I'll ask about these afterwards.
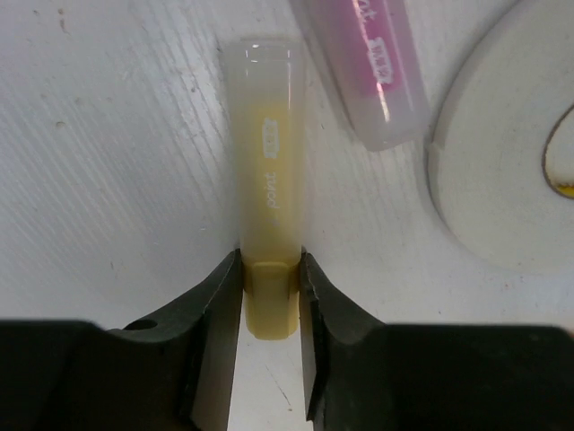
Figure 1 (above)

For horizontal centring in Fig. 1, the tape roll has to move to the left.
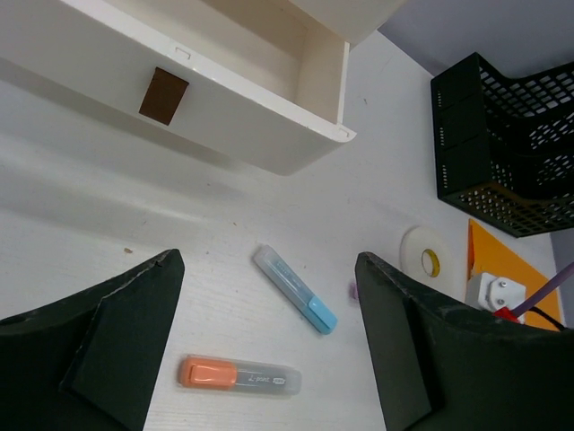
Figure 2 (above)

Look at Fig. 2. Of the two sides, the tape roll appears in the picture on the right.
